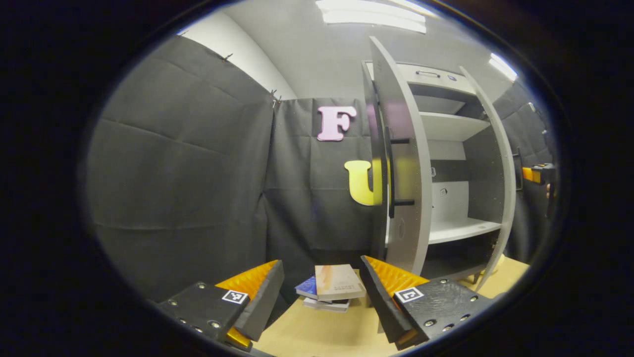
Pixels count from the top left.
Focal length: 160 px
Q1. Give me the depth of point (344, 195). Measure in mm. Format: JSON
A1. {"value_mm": 1037}

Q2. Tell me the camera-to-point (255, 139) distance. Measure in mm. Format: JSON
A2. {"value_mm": 1064}

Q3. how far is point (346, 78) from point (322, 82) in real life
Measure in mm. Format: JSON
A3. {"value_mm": 539}

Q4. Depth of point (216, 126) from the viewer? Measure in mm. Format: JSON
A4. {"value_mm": 722}

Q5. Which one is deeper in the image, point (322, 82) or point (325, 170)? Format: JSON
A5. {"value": "point (322, 82)"}

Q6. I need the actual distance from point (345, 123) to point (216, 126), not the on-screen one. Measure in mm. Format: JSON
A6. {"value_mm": 959}

